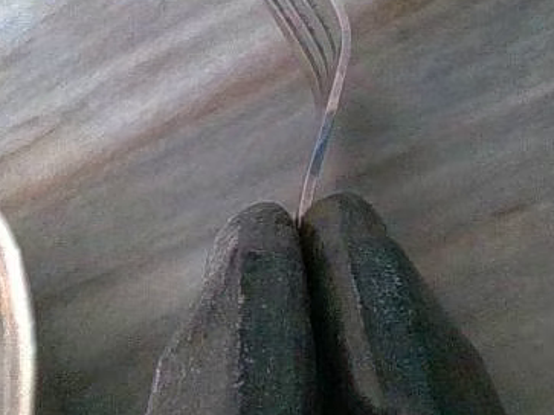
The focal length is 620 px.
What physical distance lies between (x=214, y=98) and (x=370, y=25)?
0.130 ft

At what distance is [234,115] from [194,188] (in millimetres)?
19

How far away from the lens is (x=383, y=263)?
3.03 inches

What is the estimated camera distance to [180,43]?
16.3cm

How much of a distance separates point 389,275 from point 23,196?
0.124 m

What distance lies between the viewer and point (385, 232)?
0.089 metres

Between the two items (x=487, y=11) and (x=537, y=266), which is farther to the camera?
(x=487, y=11)

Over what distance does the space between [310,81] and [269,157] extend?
0.76 inches

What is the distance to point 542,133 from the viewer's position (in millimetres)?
101

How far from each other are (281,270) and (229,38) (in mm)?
94

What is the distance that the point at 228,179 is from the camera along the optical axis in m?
0.131

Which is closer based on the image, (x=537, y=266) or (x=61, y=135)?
(x=537, y=266)

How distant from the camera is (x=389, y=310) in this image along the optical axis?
6.8 cm

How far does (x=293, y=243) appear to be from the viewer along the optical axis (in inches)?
3.30

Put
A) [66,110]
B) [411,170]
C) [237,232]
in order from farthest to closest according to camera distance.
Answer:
[66,110], [411,170], [237,232]

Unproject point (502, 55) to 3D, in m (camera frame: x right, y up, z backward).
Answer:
(0.041, 0.028, -0.112)

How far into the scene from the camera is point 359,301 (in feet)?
0.229

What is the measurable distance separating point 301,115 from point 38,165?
82mm

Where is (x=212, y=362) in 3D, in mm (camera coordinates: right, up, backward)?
(-6, -15, -61)

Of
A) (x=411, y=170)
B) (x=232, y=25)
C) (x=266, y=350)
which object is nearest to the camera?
(x=266, y=350)

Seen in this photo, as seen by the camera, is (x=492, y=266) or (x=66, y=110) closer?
(x=492, y=266)

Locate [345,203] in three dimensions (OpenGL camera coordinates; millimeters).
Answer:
(11, 1, -97)

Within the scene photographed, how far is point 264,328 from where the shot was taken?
6.4cm
